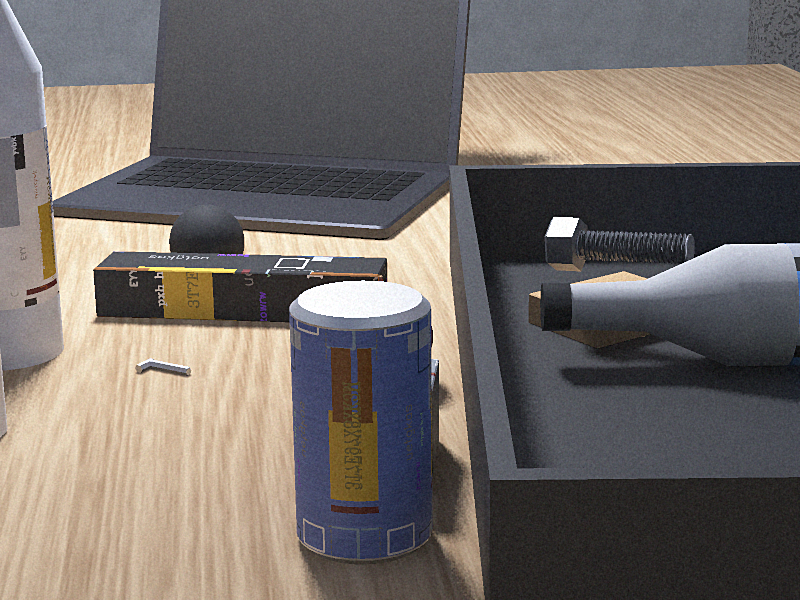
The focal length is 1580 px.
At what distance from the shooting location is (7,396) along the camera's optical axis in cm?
96.5

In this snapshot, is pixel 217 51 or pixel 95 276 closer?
pixel 95 276

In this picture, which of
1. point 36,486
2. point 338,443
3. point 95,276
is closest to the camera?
point 338,443

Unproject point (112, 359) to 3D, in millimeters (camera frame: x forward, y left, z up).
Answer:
(1028, 187, -39)

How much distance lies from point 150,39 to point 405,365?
3.380m

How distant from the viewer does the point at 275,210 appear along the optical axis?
4.446 ft

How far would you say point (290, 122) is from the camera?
1.534 m

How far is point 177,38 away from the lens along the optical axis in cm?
156.9

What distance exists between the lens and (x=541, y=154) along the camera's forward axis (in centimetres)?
161.8

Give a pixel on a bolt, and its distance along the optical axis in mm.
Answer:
(584, 244), 1023 mm

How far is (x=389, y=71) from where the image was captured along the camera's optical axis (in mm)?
1506

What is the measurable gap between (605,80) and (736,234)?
33.56 inches

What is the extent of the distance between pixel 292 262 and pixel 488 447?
0.452m

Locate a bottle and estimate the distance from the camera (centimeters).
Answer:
[698,305], 96.0 centimeters

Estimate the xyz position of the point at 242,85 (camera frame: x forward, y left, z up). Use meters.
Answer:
(1.549, 0.154, 0.210)

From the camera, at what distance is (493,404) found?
734 mm

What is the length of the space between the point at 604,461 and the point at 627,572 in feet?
0.622

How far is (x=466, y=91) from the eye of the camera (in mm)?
1981

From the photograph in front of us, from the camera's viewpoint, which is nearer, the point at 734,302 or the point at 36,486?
the point at 36,486
